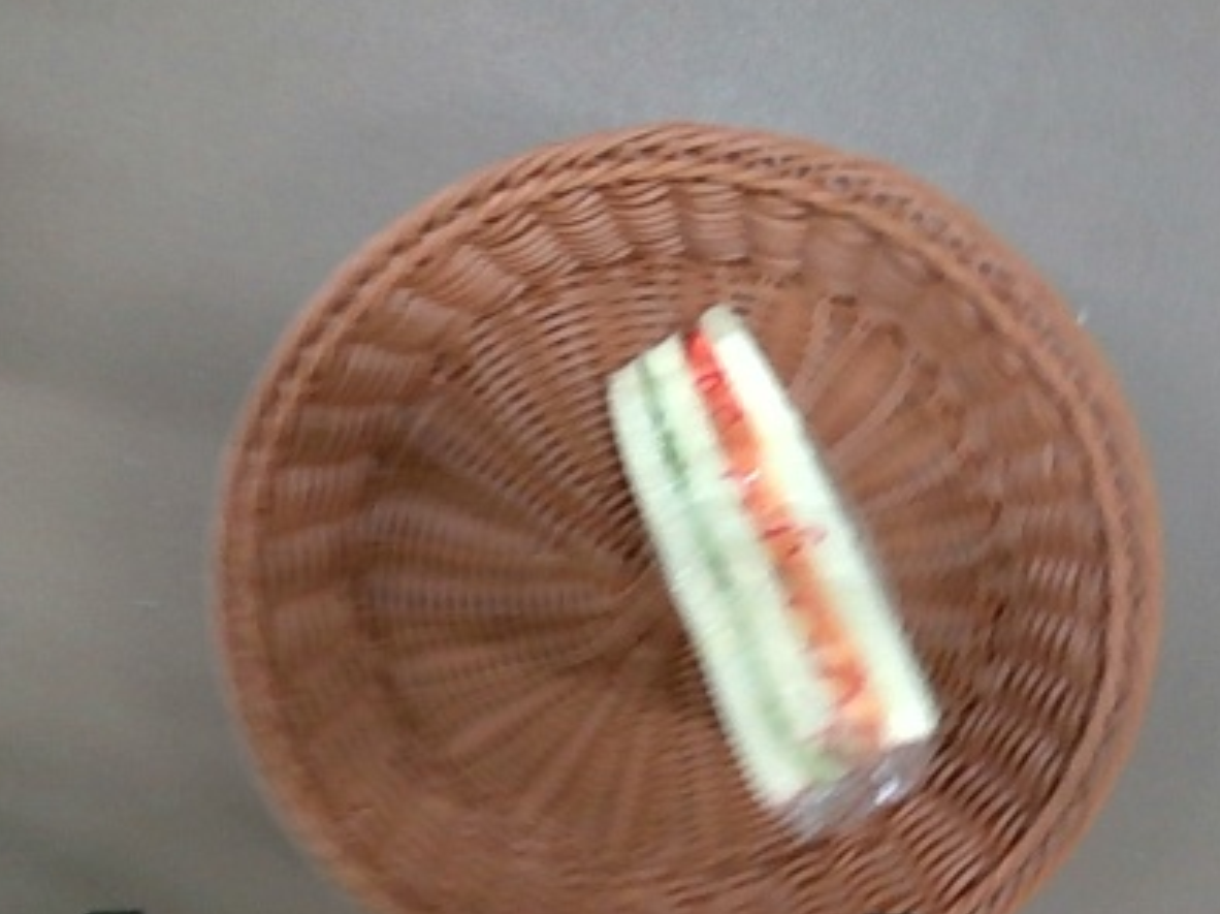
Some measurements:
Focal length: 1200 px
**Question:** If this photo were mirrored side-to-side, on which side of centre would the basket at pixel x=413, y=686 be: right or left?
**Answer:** right

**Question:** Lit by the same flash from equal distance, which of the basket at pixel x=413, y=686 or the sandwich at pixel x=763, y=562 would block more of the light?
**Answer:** the basket

